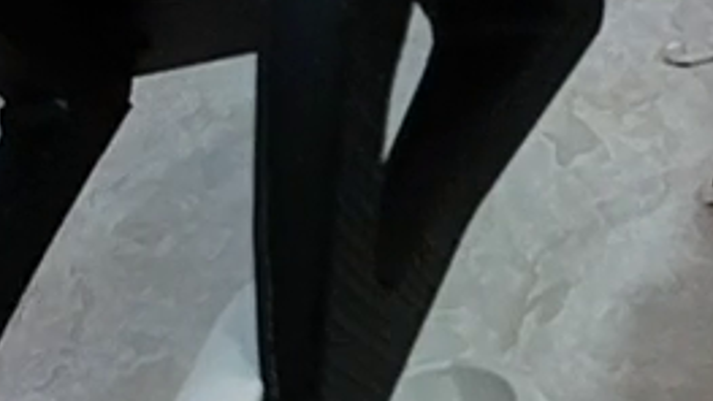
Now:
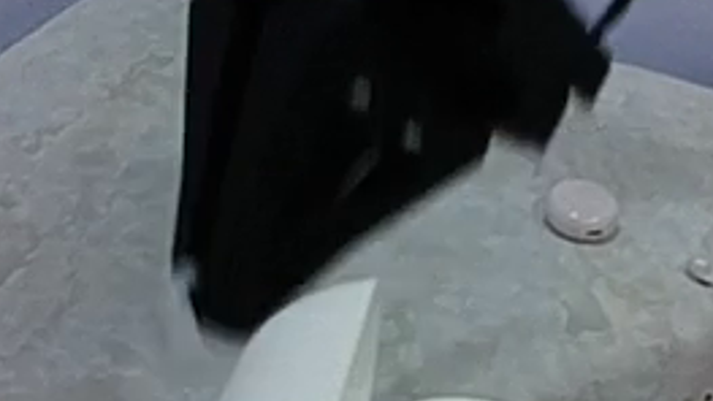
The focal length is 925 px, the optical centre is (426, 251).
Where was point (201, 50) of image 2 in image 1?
moved
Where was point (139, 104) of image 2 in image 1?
hidden
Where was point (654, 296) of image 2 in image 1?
[638, 96]
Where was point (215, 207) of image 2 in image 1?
moved
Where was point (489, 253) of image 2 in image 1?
hidden
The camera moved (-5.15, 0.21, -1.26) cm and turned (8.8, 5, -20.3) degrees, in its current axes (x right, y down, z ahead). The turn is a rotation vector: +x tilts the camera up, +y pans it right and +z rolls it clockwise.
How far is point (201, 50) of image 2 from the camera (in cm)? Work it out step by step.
Same point in image 1: it moved, so can't triangulate
Estimated depth ≈ 19.6 cm
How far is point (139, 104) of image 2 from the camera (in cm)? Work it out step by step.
Same point in image 1: hidden, so can't triangulate
Estimated depth ≈ 66.1 cm
